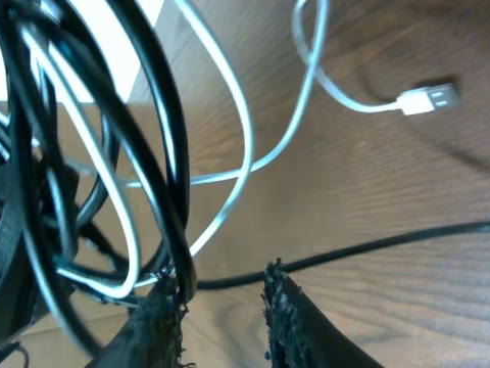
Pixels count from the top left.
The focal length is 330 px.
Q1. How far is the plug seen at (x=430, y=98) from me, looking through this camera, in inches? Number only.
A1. 7.2

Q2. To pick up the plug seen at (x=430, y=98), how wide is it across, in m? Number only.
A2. 0.014

